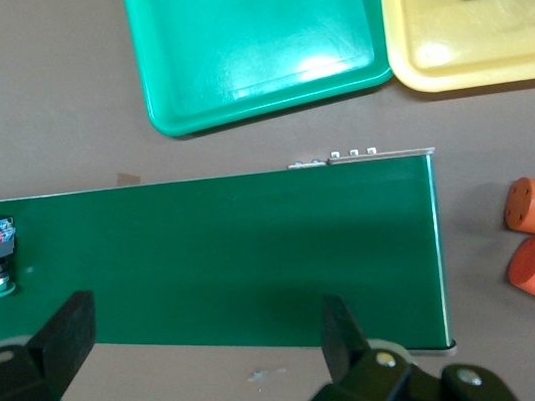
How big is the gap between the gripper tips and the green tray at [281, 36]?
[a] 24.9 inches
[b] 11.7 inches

[b]

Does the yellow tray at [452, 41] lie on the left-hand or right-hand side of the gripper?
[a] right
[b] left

[a]

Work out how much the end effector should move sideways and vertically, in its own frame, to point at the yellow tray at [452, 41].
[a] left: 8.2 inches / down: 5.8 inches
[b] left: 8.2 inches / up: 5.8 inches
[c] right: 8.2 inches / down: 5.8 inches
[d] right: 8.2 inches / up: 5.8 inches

[d]

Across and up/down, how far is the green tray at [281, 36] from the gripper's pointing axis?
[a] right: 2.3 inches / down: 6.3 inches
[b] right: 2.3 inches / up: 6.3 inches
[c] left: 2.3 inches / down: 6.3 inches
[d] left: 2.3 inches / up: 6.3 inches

[b]

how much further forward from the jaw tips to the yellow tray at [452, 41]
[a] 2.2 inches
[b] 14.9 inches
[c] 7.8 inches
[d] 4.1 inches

[c]

